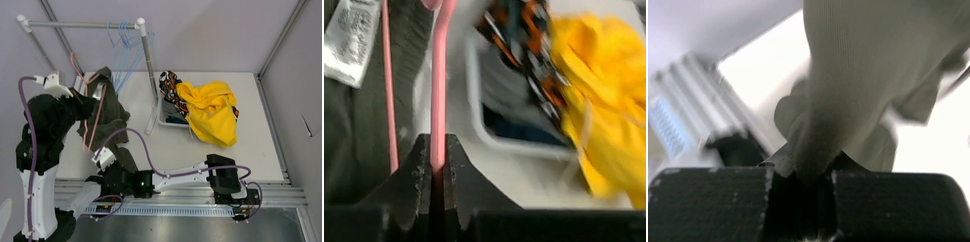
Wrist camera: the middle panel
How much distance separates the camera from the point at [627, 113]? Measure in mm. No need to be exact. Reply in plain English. The point at [627, 113] sits about 588 mm away.
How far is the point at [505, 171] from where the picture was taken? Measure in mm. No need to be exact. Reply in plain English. Somewhere near 639 mm.
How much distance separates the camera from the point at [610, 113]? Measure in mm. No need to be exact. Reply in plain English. 580 mm.
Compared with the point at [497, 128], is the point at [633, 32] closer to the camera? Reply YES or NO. NO.
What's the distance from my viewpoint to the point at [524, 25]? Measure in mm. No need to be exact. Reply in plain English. About 517 mm from the camera.
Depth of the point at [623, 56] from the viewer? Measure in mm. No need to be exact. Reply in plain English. Roughly 628 mm.
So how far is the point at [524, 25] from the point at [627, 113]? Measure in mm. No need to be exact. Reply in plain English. ~211 mm
